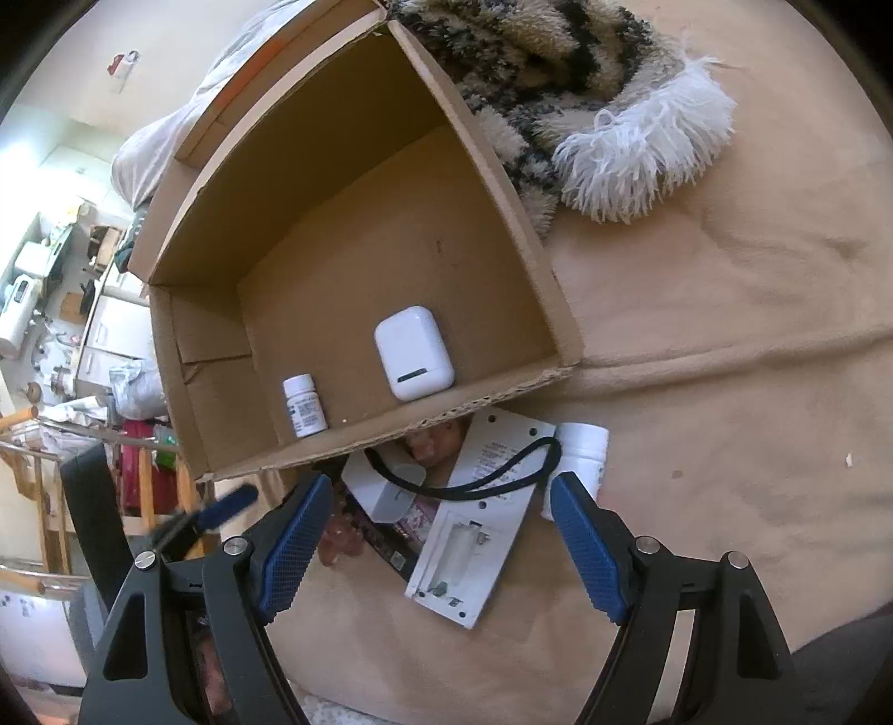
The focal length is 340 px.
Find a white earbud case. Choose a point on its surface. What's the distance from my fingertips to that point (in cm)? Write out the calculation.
Where the fingertips would meet: pixel (447, 480), depth: about 12.9 cm
White earbud case: pixel (413, 352), depth: about 20.1 cm
Forward = object depth - fingertip depth = 20.1 - 12.9 = 7.2 cm
Right of the fingertips: about -2.0 cm
Down from the fingertips: about -5.6 cm
Total distance = sqrt(forward^2 + right^2 + down^2) = sqrt(7.2^2 + (-2.0)^2 + (-5.6)^2) = 9.3 cm
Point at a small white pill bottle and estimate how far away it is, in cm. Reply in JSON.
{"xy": [304, 405], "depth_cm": 24.7}
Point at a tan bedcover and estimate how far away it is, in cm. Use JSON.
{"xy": [725, 334], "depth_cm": 13.0}
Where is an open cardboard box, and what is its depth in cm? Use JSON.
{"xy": [479, 169], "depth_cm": 9.2}
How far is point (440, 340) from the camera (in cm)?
20.0
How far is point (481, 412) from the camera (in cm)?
18.0
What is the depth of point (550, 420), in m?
0.173
